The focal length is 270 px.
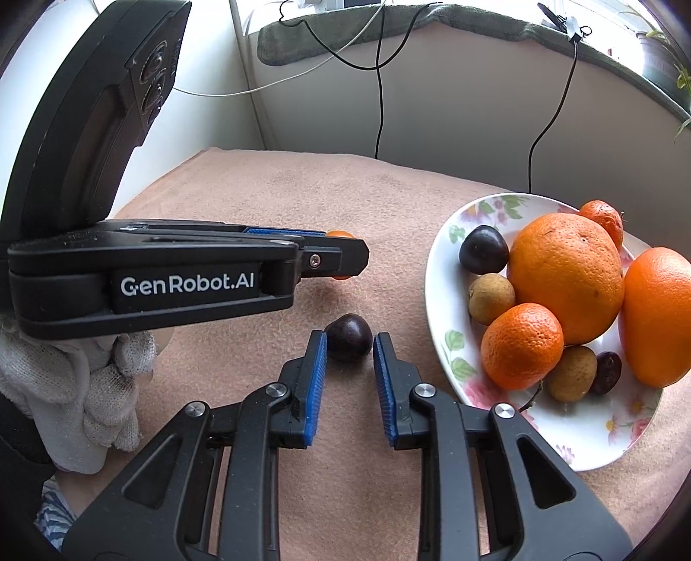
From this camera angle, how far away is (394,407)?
72 mm

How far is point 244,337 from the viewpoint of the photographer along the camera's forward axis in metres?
0.147

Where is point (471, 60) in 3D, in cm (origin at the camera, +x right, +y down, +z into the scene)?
(15.8, -26.9, 22.7)

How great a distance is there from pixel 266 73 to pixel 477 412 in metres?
0.533

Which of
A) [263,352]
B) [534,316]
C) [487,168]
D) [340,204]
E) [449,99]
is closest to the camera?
[534,316]

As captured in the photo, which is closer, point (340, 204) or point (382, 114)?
point (340, 204)

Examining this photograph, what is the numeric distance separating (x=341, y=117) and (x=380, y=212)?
268mm

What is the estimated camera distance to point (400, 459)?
9.6 centimetres

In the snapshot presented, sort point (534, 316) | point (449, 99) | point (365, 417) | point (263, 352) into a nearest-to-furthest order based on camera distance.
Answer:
point (534, 316) → point (365, 417) → point (263, 352) → point (449, 99)

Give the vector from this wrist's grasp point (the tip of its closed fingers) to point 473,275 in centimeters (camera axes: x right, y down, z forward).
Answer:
(7.0, -3.5, 0.8)

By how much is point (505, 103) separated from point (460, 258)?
283 mm

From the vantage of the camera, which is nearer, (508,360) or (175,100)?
(508,360)

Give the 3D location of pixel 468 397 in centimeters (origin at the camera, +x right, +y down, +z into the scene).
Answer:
(4.5, 4.6, 8.3)

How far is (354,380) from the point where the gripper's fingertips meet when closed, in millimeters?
18

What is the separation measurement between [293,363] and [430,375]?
0.227 ft

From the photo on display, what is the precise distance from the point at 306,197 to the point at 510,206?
166 mm

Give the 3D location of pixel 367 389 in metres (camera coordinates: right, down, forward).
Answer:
(0.010, 0.057, 0.121)

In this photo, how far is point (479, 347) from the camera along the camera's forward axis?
4.27 inches

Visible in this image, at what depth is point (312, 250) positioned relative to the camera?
104mm

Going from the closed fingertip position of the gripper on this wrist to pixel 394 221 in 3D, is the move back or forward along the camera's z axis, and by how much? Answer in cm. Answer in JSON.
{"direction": "forward", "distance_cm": 6.6}

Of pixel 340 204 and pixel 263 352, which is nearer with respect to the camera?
pixel 263 352

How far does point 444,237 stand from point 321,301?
0.264 ft

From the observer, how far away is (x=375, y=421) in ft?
0.361

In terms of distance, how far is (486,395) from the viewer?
0.087 metres

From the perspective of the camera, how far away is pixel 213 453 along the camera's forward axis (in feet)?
0.194

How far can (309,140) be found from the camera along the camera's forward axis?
0.440 meters

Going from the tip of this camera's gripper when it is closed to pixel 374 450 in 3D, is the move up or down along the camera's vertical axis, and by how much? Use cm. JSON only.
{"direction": "down", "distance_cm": 4.4}
